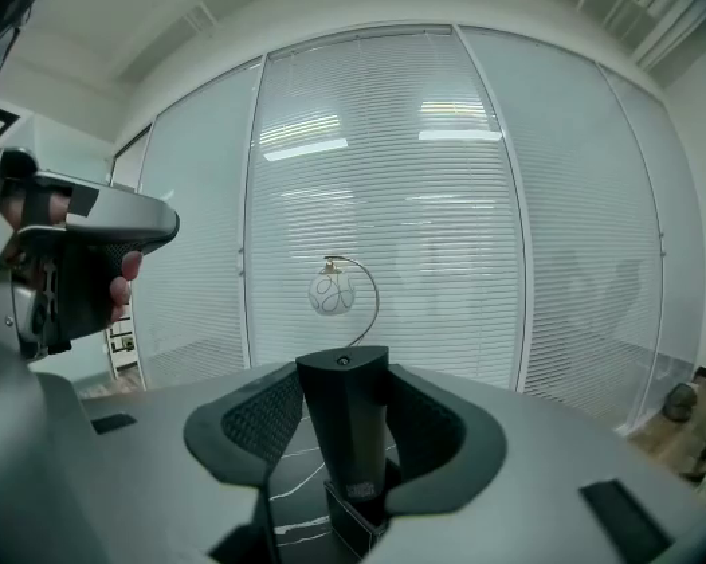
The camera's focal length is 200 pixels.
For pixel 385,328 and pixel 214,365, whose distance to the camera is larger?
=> pixel 214,365
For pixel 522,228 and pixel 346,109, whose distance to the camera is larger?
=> pixel 346,109
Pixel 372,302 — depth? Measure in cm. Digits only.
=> 70.7
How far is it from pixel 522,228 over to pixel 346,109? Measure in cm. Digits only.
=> 82.7
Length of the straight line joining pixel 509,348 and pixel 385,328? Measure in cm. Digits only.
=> 46.3
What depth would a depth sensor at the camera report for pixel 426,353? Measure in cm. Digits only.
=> 68.0
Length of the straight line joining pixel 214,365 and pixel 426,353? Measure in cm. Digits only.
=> 97.1
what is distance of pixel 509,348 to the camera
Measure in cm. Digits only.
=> 61.8
